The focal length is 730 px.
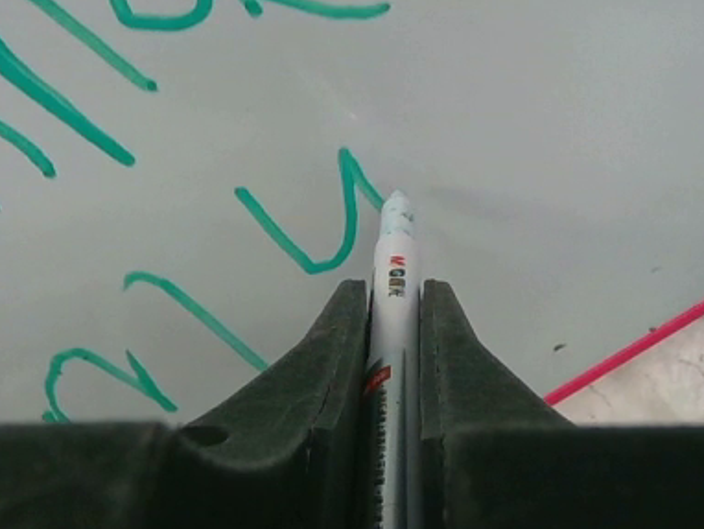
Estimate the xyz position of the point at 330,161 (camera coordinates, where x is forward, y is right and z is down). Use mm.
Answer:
(185, -5, -26)

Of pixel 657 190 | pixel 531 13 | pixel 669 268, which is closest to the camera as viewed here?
pixel 531 13

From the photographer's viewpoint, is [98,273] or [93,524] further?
[98,273]

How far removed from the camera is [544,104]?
187 mm

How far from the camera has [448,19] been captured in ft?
0.551

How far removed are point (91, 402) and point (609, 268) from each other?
0.161 metres

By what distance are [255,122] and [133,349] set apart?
0.076m

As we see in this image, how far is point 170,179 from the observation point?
0.590 ft

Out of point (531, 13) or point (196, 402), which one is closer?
point (531, 13)

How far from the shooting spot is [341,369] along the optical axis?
0.101 metres

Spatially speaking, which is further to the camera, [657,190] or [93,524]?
[657,190]

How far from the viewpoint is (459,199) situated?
7.87 inches

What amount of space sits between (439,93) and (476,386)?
0.346 feet

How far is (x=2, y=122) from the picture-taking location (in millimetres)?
164

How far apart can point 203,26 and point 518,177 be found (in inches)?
3.67

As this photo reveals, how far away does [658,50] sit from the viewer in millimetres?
184

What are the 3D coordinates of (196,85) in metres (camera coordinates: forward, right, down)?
(0.167, -0.035, -0.041)

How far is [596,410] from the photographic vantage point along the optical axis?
0.280m

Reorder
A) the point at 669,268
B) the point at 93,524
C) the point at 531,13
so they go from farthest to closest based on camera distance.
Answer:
the point at 669,268 > the point at 531,13 > the point at 93,524

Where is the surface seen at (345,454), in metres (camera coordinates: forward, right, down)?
(0.095, -0.001, 0.024)

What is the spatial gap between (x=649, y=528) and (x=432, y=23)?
0.499ft

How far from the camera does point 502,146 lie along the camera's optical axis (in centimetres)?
19.2

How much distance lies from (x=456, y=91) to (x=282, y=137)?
45 millimetres
